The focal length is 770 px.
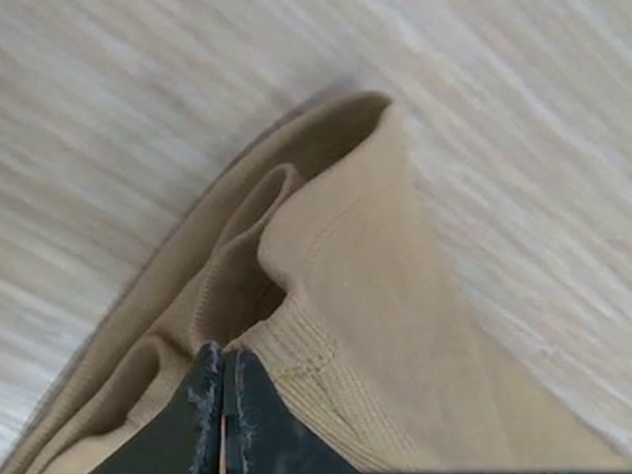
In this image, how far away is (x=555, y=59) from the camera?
0.823 ft

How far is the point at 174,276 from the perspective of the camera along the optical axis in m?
0.20

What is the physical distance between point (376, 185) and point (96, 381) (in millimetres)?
94

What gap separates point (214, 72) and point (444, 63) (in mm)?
72

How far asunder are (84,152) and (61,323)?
44 millimetres

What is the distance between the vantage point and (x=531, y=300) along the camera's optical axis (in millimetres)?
267

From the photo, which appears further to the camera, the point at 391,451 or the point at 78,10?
the point at 391,451

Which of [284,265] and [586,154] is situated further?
[586,154]

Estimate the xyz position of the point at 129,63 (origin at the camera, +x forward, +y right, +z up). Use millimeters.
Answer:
(187, -46, 43)

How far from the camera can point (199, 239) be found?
202 mm

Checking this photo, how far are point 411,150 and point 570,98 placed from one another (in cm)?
6.3

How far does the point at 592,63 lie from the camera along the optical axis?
0.849ft

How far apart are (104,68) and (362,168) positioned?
7.4 centimetres

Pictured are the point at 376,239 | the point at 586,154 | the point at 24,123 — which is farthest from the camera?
the point at 586,154

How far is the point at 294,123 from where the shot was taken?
209 millimetres

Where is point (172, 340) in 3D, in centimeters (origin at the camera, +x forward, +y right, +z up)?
(20.0, -3.8, -2.8)

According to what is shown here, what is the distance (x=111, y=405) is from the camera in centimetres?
19.5

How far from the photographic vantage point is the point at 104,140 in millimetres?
187

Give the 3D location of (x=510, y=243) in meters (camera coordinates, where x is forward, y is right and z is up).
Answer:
(0.257, 0.063, -0.002)

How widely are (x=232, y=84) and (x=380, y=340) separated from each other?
8.7 centimetres

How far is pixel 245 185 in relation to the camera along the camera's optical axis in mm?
205

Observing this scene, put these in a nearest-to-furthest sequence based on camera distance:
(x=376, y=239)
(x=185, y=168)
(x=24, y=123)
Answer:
(x=24, y=123)
(x=185, y=168)
(x=376, y=239)

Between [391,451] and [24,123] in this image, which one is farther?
[391,451]
